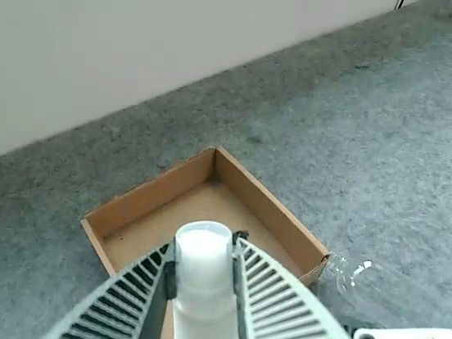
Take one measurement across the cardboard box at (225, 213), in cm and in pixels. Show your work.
True size ≈ 17.6 cm
Edges: (98, 207), (295, 217)
Apparent size = √((295 − 98)² + (217 − 207)²) = 197 px
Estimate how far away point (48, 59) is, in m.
0.403
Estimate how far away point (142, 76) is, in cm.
46.9
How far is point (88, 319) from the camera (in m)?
0.095
